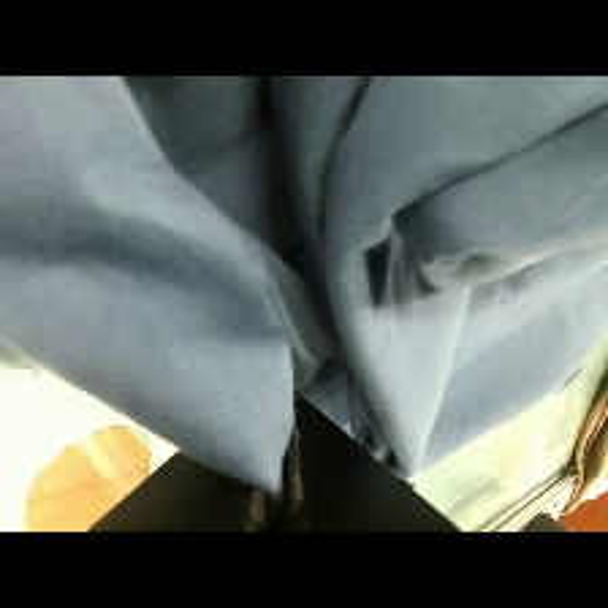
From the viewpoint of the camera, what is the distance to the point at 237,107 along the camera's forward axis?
5.70 inches

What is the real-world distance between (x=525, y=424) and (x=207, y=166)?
0.428 metres

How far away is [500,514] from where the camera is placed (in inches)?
23.19

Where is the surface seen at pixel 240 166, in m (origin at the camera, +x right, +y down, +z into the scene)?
(-0.010, -0.035, 0.154)

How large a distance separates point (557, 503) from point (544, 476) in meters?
0.068

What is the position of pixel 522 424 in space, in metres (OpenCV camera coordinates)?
(0.184, 0.085, 0.501)

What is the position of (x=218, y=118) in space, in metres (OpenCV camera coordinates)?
(-0.014, -0.043, 0.144)

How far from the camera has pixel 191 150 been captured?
0.145m

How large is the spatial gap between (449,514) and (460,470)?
0.049 meters

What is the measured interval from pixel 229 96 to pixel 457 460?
335 mm

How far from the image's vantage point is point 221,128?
14.6cm

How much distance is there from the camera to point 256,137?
15.2 centimetres

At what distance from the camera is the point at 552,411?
556mm

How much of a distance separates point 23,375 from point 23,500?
0.122 feet

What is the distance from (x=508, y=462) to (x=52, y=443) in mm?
445

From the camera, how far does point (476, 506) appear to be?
0.510 metres

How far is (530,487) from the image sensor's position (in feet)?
2.092

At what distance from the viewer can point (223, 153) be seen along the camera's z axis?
150 millimetres
